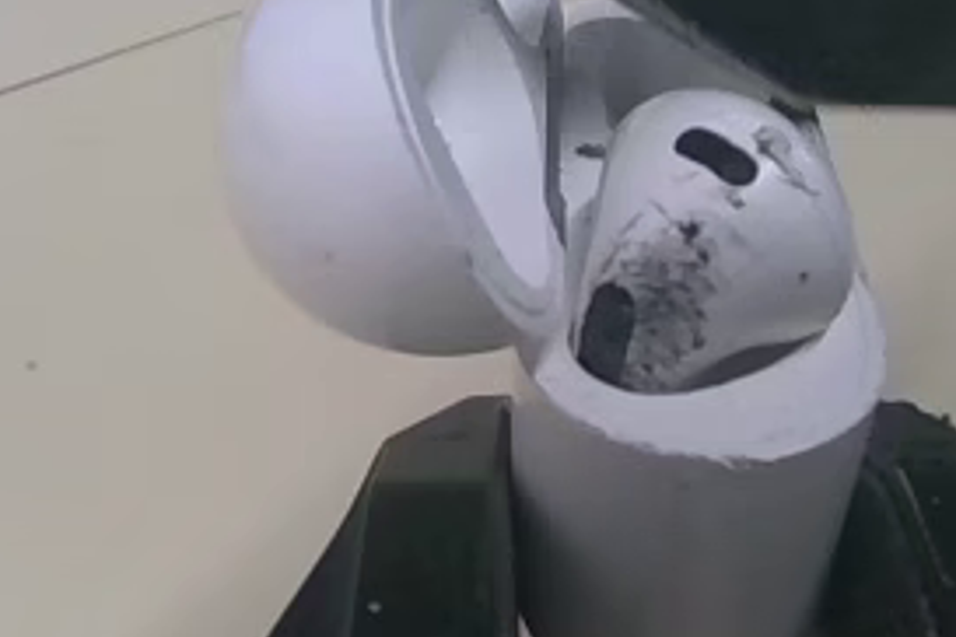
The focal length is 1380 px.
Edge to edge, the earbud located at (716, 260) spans 1.4 cm.
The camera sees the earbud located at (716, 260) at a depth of 6.9 cm.
